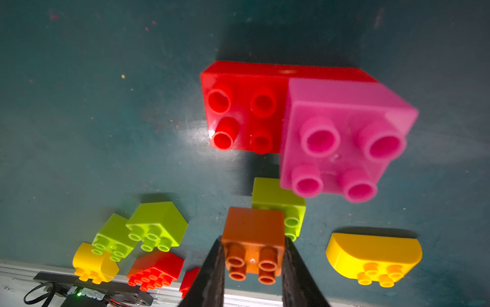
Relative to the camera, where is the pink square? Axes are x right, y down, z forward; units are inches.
(1.1, -0.3, 1.9)

